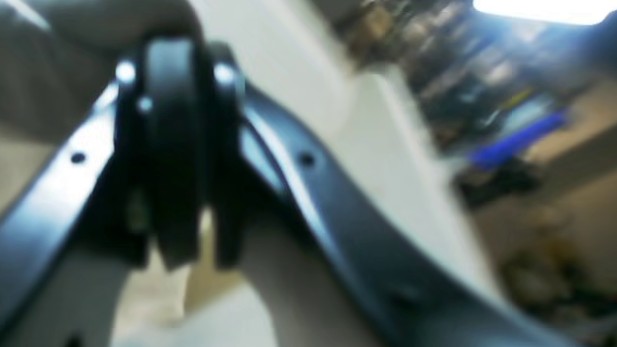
How far is the bright lamp seen at column 548, row 0 from me, looking through this camera? ~40.7 inches
Find which of pixel column 374, row 119 and pixel column 70, row 186 lies farther from the camera. Pixel column 374, row 119
Looking at this photo, what's the depth of pixel column 350, row 299? ~2.6 inches
Measure the straight-line distance from the bright lamp seen at column 548, row 0 to pixel column 570, row 237. ~108.4 inches
How much distance separates the camera from pixel column 223, row 339? ~28.1 inches
How far into the scene is pixel column 570, row 237, counting from the camera? ~137.8 inches
